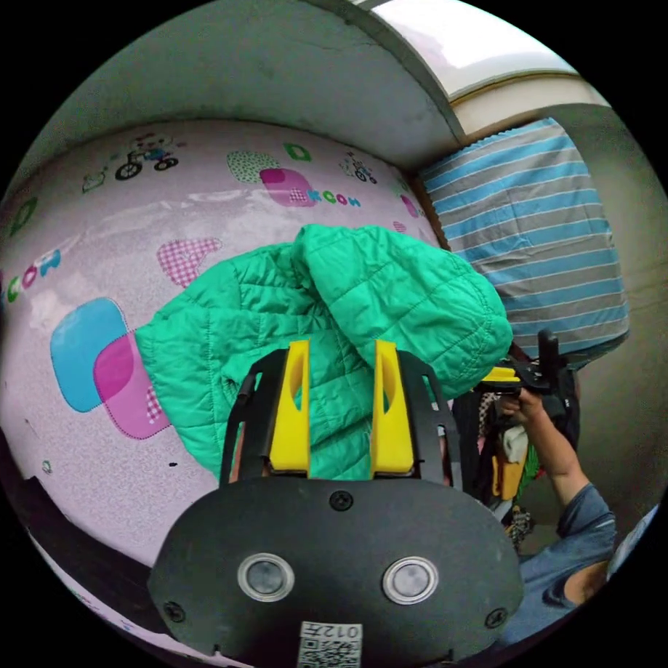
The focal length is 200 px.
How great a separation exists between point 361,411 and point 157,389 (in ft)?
0.72

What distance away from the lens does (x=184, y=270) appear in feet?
0.67

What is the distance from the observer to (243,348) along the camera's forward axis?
0.19 meters

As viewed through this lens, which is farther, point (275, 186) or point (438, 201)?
point (438, 201)

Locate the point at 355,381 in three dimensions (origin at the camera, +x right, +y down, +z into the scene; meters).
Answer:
(0.026, 0.058, 0.247)

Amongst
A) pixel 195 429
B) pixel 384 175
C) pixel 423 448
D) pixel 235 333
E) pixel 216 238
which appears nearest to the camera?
pixel 423 448

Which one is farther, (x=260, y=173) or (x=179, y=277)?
(x=260, y=173)

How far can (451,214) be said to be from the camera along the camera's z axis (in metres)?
0.72

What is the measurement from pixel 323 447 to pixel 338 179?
575 mm

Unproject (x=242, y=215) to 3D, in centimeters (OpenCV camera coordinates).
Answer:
(-13.9, -18.3, 26.6)

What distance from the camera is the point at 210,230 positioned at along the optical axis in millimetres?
232

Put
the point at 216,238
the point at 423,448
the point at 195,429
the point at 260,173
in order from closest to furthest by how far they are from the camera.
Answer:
the point at 423,448, the point at 195,429, the point at 216,238, the point at 260,173

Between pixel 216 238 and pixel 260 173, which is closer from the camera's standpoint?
pixel 216 238

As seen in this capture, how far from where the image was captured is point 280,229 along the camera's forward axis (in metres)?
0.30

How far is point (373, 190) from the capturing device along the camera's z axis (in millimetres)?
543

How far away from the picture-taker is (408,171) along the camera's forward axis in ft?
2.56

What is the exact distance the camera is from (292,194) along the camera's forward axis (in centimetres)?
33.6

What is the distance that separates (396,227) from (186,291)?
0.60 meters

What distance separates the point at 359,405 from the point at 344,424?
29 mm

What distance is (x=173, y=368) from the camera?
139mm

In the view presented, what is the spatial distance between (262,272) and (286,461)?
0.21 m

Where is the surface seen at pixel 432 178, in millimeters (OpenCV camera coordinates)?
(443, -712, 707)

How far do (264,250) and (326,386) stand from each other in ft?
0.58
